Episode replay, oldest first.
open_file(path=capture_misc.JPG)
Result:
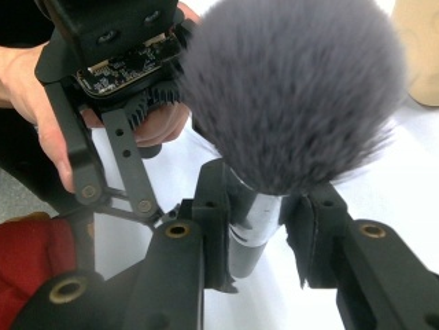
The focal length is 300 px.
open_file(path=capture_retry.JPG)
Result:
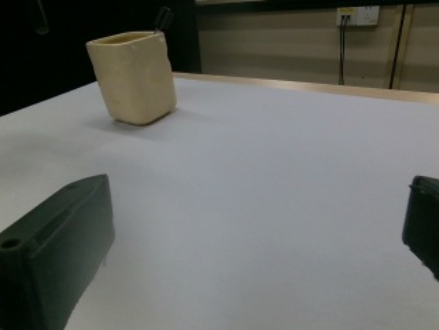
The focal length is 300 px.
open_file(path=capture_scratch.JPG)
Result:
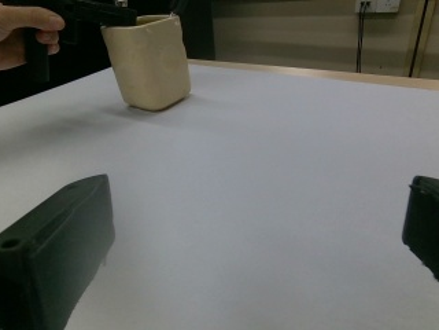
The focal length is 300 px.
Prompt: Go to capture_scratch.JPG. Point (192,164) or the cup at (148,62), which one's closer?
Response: Point (192,164).

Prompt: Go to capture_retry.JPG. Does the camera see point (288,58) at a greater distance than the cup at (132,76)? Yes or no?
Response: Yes.

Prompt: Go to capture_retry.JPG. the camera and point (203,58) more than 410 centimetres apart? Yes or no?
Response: No.

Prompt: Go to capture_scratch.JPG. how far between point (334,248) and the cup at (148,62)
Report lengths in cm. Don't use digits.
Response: Thirty centimetres.

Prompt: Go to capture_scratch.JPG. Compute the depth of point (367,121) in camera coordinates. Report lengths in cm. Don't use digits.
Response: Thirty-one centimetres.

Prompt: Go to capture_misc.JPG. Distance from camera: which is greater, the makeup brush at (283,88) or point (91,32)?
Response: Point (91,32).

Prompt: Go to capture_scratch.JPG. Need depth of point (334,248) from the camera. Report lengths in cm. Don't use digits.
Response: Eighteen centimetres.

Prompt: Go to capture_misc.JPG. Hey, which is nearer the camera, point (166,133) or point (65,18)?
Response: Point (65,18).

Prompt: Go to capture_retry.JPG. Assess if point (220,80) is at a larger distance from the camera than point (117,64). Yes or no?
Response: Yes.

